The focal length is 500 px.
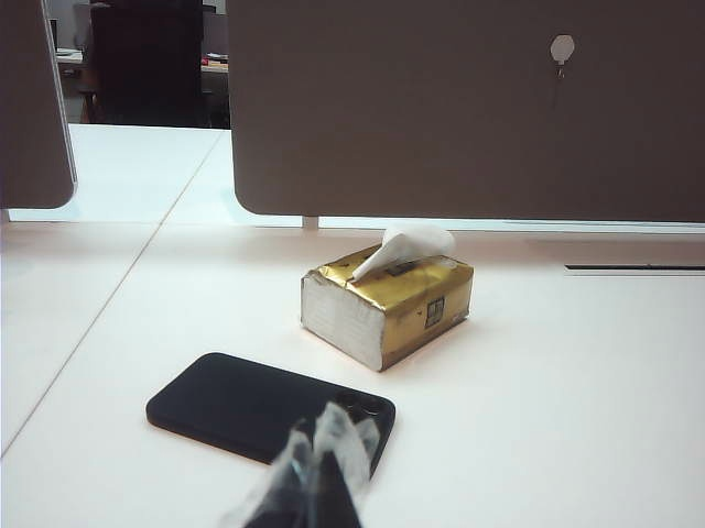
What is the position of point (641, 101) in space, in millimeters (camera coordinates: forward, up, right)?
(677, 221, 377)

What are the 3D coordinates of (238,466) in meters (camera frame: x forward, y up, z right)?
(0.313, -0.126, -0.077)

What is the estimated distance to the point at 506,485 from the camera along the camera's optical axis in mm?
313

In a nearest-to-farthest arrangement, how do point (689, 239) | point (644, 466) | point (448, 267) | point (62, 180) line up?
point (644, 466), point (448, 267), point (62, 180), point (689, 239)

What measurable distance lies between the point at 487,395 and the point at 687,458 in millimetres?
138

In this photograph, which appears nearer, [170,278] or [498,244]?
[170,278]

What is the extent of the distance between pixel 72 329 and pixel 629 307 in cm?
55.4

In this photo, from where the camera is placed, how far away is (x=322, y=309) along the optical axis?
1.431ft

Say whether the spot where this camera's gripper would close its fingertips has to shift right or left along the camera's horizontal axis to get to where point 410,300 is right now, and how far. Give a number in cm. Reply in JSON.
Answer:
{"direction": "right", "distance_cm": 4.9}

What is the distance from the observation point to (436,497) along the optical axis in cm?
30.1

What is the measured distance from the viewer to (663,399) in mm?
400

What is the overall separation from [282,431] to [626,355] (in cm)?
31.9

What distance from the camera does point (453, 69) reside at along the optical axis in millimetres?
629

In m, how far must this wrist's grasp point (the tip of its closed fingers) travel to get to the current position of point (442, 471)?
0.251

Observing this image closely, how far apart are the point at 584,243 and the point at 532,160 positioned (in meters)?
0.142

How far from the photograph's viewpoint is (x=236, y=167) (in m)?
0.649

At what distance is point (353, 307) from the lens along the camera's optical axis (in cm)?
40.8

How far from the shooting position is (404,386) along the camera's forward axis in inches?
15.58

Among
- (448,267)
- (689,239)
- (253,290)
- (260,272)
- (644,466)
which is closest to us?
(644,466)

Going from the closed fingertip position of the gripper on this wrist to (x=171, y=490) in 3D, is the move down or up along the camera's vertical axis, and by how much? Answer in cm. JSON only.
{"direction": "down", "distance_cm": 9.4}

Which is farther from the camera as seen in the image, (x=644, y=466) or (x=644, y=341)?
(x=644, y=341)

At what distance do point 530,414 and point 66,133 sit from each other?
60.9 cm

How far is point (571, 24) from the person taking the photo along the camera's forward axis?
24.51 inches

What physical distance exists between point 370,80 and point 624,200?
415 mm

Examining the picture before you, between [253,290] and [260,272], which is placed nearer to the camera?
[253,290]

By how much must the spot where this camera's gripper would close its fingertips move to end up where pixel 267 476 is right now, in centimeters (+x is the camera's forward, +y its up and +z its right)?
(21.3, -9.2, -4.9)

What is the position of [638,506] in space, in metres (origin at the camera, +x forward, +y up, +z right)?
(0.304, -0.146, 0.167)
